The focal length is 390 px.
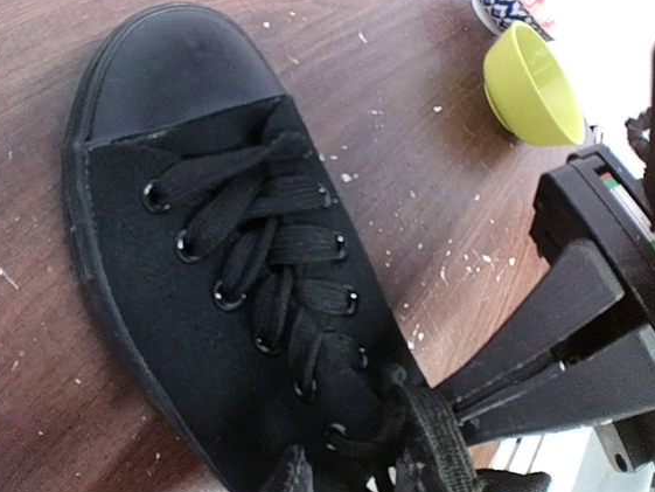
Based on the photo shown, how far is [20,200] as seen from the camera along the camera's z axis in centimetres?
10.5

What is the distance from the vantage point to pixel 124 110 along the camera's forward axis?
9.7cm

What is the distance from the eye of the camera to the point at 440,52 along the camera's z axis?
0.878 feet

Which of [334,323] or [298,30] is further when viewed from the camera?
[298,30]

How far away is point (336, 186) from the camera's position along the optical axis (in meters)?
0.181

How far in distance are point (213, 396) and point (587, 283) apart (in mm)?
101

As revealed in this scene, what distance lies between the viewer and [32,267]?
104 mm

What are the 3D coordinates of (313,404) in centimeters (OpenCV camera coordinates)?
(-0.4, 4.2, 9.8)

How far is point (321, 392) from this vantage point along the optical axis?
0.094 metres

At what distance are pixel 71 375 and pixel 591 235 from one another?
159 mm

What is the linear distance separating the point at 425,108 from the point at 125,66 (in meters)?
0.188

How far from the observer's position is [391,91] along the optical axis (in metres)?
0.221

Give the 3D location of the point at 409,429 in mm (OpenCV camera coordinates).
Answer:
(19, 43, 83)

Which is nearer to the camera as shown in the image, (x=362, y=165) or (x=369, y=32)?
(x=362, y=165)

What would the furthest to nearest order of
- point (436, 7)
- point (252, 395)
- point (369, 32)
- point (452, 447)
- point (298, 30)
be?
point (436, 7) → point (369, 32) → point (298, 30) → point (252, 395) → point (452, 447)

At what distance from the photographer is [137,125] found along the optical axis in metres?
0.097

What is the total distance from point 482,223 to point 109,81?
0.223 meters

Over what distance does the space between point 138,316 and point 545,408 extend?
105 mm

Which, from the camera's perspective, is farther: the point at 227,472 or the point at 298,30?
the point at 298,30

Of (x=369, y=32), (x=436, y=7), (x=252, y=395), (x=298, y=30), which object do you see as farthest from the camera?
(x=436, y=7)

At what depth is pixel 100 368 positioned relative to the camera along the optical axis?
0.110 m

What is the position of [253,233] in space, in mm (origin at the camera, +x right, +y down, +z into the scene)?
(-19, -3, 102)

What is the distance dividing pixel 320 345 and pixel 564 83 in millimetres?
343
